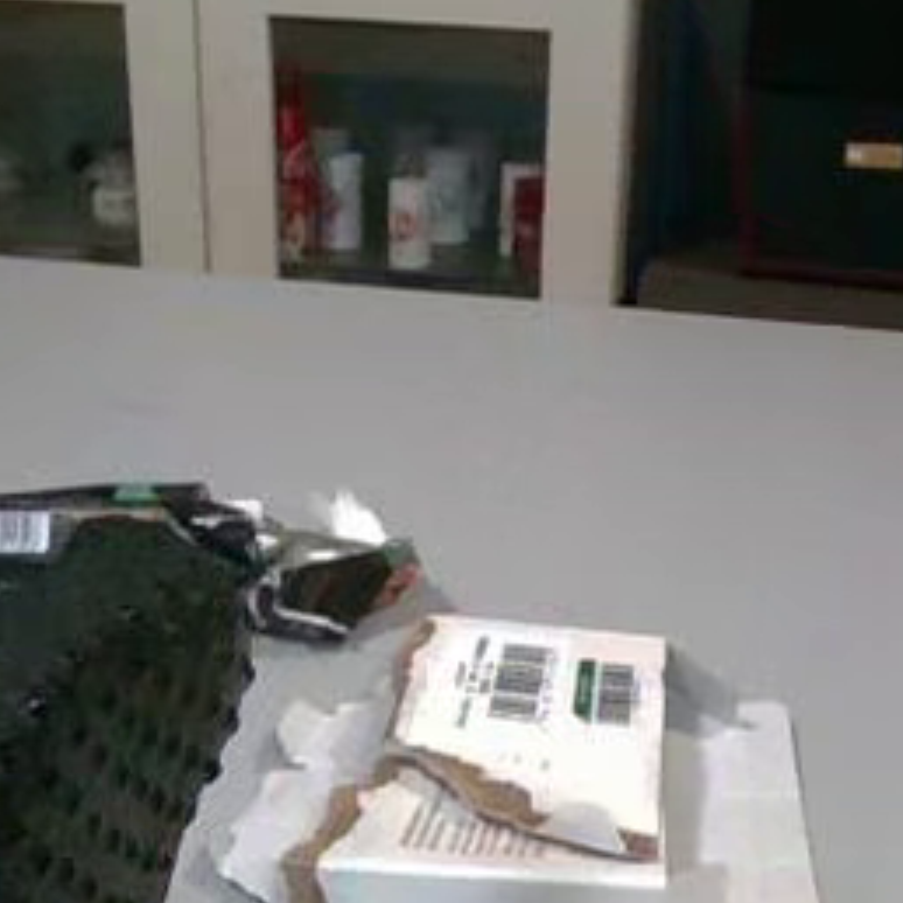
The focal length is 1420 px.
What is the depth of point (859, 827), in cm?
30.3
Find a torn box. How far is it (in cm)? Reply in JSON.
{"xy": [554, 806], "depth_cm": 26.8}
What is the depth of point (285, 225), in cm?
118.0
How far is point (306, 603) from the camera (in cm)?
36.2
